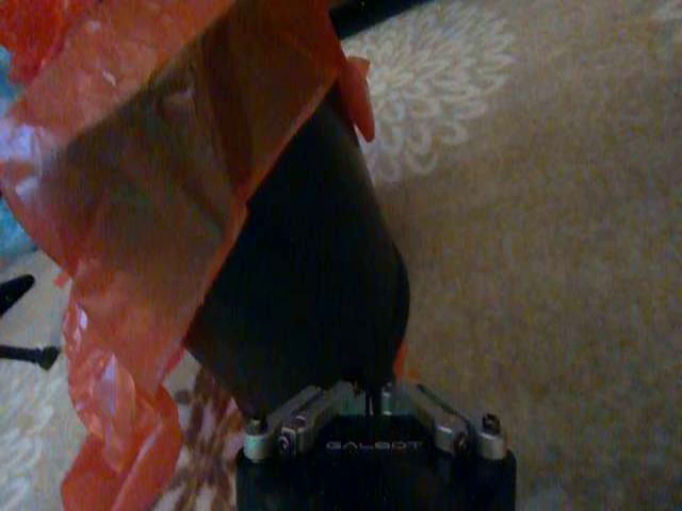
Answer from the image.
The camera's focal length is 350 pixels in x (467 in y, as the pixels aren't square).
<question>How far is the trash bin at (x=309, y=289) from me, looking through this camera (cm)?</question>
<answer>Depth: 26.3 cm.</answer>
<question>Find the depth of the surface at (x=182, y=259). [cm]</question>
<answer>18.9 cm.</answer>
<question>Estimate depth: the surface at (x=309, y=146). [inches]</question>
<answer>I'd say 9.2 in.</answer>
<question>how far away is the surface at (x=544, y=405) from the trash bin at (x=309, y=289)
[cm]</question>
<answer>It comes to 19.4 cm.</answer>
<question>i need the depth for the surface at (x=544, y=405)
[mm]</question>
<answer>The depth is 268 mm.</answer>
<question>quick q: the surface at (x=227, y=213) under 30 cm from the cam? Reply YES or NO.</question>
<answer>YES.</answer>
